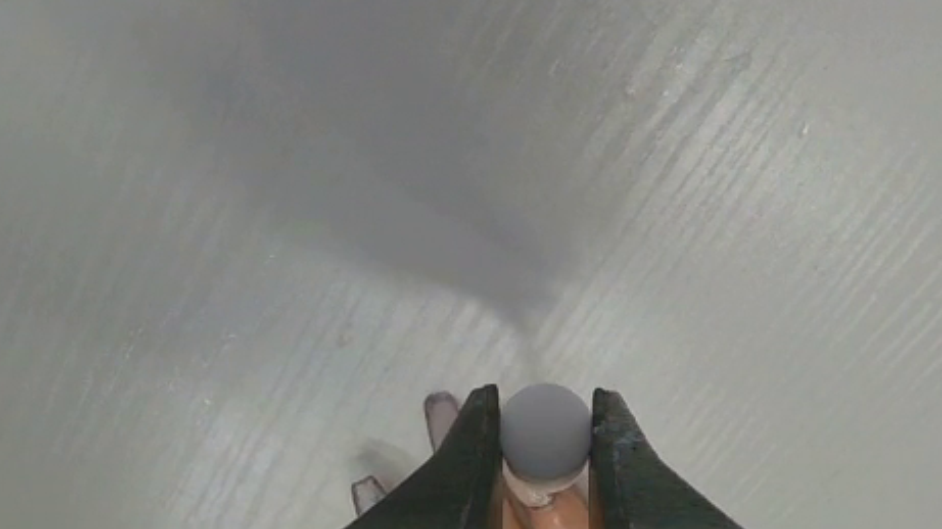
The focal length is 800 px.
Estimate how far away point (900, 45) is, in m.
0.153
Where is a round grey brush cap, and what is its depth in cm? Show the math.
Pixel: (544, 417)
Endpoints: (545, 385), (545, 487)
Apparent span = 487 − 385 = 102 px
Actual span ≈ 1.7 cm
Depth = focal length × actual span / apparent span = 800 × 1.7 / 102 = 13.3 cm
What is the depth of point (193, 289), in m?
0.158
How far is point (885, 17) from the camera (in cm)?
15.0
